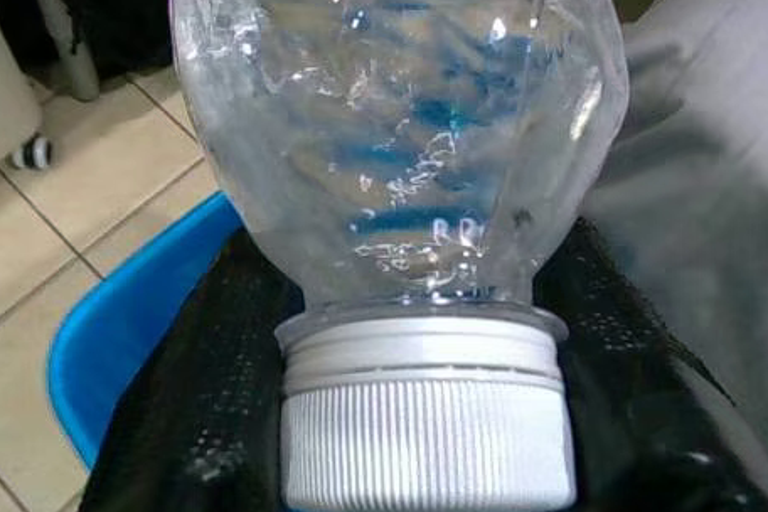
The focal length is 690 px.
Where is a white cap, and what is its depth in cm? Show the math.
Position in the image: (418, 415)
Endpoints: (281, 417), (566, 413)
Apparent size = √((566 - 281)² + (417 - 413)²) = 285 px
Real size ≈ 2.6 cm
Depth = focal length · real size / apparent size = 690 · 2.6 / 285 = 6.3 cm
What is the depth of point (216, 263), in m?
0.07
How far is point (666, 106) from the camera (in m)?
0.37
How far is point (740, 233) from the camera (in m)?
0.34
